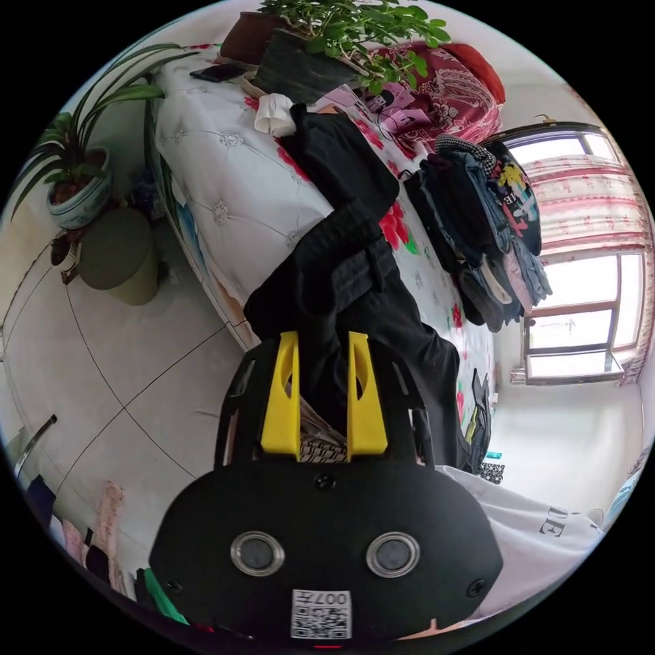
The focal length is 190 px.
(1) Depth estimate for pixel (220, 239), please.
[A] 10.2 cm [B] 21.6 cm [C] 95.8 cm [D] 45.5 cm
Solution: B
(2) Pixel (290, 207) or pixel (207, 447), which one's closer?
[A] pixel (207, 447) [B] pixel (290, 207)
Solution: B
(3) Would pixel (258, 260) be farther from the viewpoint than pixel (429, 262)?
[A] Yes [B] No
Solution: B
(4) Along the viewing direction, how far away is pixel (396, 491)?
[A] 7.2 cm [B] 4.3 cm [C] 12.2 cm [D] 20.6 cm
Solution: B
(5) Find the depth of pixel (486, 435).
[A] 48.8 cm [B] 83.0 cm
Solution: B
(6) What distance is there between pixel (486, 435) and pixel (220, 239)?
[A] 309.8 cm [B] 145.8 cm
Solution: B
